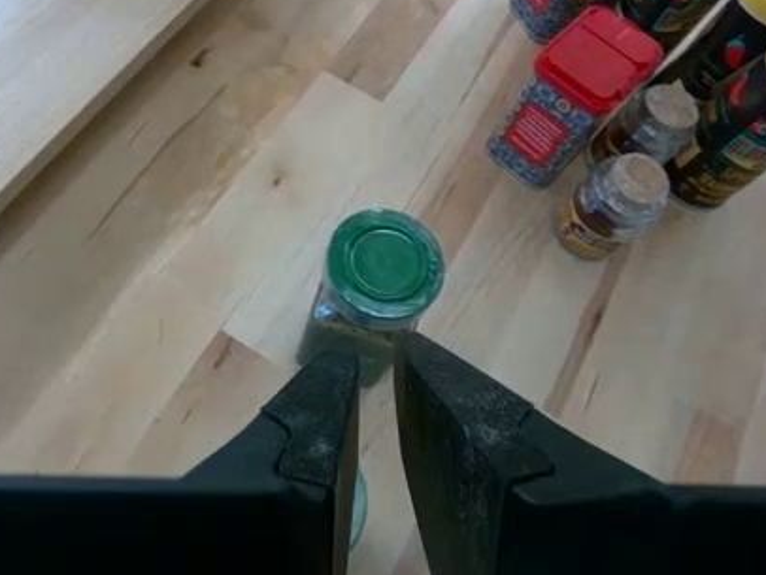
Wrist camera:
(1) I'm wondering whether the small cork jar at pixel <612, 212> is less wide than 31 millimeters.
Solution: nope
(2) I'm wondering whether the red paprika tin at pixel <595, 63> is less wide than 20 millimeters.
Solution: nope
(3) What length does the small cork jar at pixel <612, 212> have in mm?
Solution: 65 millimeters
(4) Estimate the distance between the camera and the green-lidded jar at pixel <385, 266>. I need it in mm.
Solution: 224 millimeters
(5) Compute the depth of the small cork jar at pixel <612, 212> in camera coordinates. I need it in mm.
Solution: 318 millimeters
